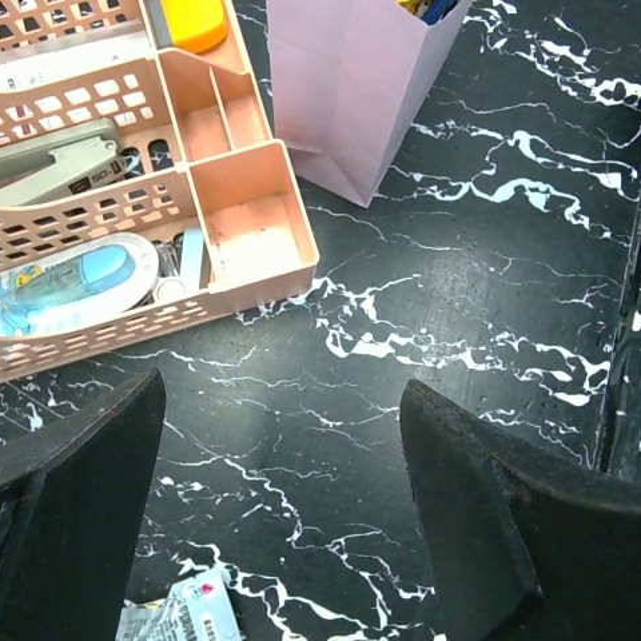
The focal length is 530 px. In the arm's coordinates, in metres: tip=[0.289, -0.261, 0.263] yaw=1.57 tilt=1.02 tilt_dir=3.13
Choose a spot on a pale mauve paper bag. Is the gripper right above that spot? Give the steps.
Pale mauve paper bag: at (355, 63)
Where the gripper would land: (276, 398)
Gap right in the image ≈ 0.038 m
Gap up in the image ≈ 0.164 m
Image right, in the arm's axes = (cos(yaw), sin(yaw)) = (cos(1.57), sin(1.57)) = (0.001, 1.000)
Image up, in the arm's axes = (-sin(yaw), cos(yaw)) = (-1.000, 0.001)
Move = gap right · image right + gap up · image up = 0.038 · (0.001, 1.000) + 0.164 · (-1.000, 0.001) = (-0.164, 0.038) m
Target = tip + move = (0.289, -0.261) + (-0.164, 0.038) = (0.125, -0.223) m
Length of the move = √((-0.164)² + 0.038²) = 0.168 m
Lined up (within 0.02 m)? 0.168 ≥ 0.02, so no
